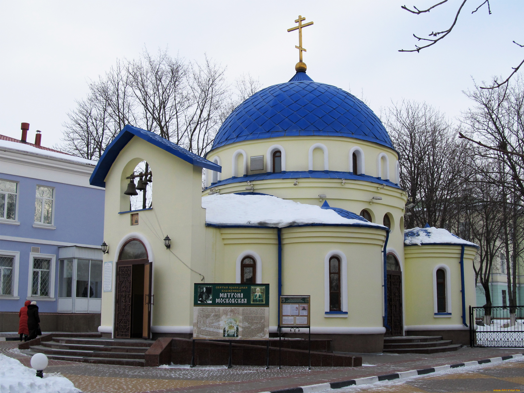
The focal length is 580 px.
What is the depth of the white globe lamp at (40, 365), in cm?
765.2
